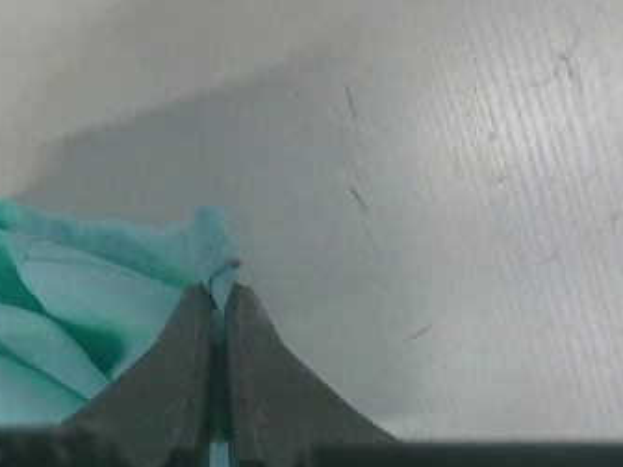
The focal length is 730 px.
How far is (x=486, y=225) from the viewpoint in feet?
1.059

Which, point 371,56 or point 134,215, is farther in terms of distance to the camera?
point 134,215

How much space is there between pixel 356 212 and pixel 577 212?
0.091 meters

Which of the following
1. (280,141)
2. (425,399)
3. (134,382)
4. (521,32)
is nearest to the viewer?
(134,382)

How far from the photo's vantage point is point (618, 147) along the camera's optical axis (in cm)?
30.8

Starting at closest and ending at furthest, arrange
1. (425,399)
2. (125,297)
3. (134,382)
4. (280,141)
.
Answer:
(134,382), (125,297), (280,141), (425,399)

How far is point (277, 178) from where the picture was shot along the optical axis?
1.077 ft

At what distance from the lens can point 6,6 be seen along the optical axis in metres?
0.322

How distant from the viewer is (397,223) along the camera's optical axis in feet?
1.074

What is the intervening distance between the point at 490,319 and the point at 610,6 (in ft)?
0.454

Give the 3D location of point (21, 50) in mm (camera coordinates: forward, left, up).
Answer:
(327, 137, 87)

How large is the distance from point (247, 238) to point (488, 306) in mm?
112

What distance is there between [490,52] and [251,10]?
0.101 metres

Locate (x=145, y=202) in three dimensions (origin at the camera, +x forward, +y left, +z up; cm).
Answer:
(33.9, 7.9, 1.5)

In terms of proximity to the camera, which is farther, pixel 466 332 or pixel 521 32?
pixel 466 332

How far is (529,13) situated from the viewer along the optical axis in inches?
11.71

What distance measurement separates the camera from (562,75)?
30.2 cm

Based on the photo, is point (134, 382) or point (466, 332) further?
point (466, 332)

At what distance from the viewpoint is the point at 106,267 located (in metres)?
0.199

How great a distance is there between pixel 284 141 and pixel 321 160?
1.8cm

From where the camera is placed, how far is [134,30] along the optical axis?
1.043ft

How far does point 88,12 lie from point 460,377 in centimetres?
23.9

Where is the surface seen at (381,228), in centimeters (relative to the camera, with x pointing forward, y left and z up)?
(32.9, -3.0, 0.2)
